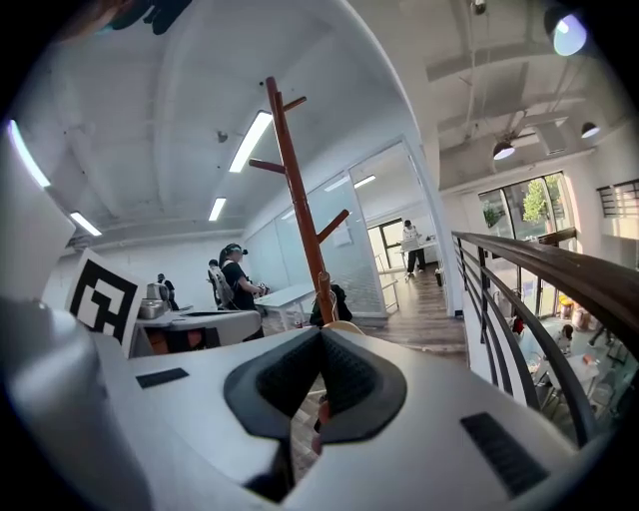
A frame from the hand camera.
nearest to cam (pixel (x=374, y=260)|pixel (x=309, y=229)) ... pixel (x=309, y=229)
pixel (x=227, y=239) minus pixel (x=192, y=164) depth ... 2.58 m
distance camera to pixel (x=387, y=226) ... 5.17 m
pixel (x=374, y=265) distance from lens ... 2.22 m
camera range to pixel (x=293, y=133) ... 2.37 m
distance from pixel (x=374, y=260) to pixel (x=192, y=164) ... 3.97 m
